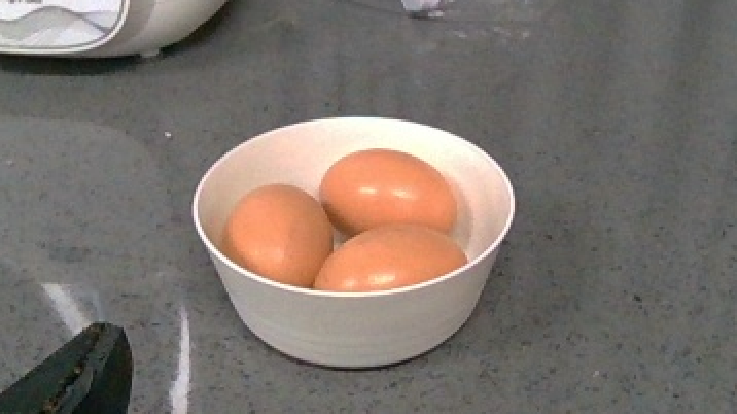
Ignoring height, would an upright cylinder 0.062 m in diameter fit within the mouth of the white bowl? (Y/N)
Y
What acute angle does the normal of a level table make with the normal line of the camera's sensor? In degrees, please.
56
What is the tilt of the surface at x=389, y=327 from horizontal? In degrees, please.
76
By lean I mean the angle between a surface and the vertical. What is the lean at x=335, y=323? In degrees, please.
14
